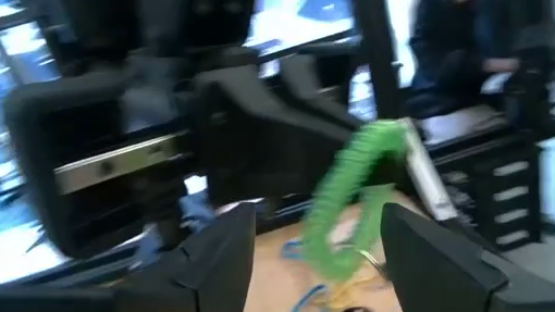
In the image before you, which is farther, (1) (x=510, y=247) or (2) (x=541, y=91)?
(1) (x=510, y=247)

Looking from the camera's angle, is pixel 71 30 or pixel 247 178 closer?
pixel 247 178

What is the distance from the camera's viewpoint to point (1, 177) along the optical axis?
164.1 centimetres

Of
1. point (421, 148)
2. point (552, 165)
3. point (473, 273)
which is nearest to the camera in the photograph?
point (473, 273)

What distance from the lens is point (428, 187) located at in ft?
1.536

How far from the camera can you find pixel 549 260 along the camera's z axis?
1.331 meters

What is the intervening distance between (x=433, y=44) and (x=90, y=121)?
1.454 m

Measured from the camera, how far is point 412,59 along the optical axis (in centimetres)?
142.3

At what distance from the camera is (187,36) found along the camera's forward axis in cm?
16.8

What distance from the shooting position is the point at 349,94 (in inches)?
9.26

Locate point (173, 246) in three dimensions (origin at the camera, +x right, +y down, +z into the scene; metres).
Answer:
(-0.155, 0.135, 0.527)

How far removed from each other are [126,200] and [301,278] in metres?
0.325

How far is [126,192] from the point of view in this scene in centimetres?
14.1

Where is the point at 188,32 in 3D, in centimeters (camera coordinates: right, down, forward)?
(-4.2, -5.9, 16.7)

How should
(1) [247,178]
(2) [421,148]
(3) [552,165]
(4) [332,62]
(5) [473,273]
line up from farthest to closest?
(3) [552,165] → (2) [421,148] → (4) [332,62] → (1) [247,178] → (5) [473,273]

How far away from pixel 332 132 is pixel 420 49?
4.683 feet

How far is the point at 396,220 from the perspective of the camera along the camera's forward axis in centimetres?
9.3

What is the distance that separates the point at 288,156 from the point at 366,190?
33 millimetres

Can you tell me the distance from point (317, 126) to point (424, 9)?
4.635 ft

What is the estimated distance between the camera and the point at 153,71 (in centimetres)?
17.8

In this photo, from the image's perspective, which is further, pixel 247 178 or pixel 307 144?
pixel 247 178

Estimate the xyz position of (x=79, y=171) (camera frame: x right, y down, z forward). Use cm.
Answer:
(-6.5, 0.5, 11.7)

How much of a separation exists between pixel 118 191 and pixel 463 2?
1.431m
